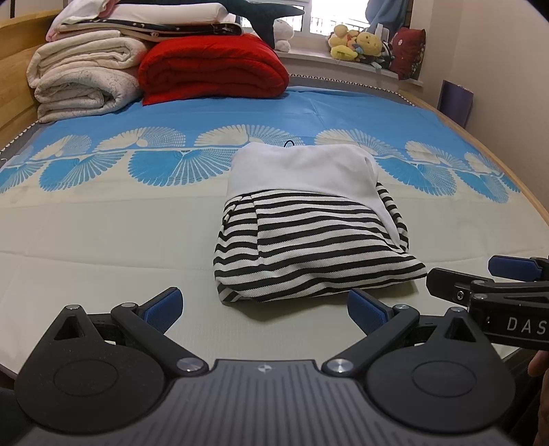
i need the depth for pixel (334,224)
29.2 centimetres
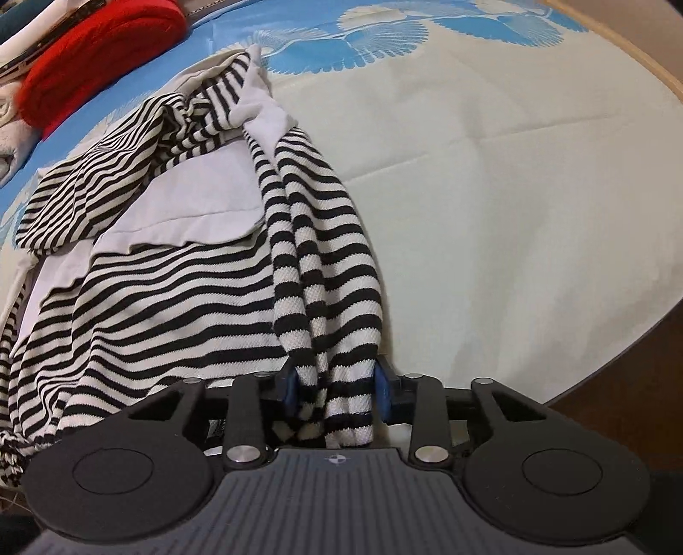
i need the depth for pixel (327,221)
20.1 centimetres
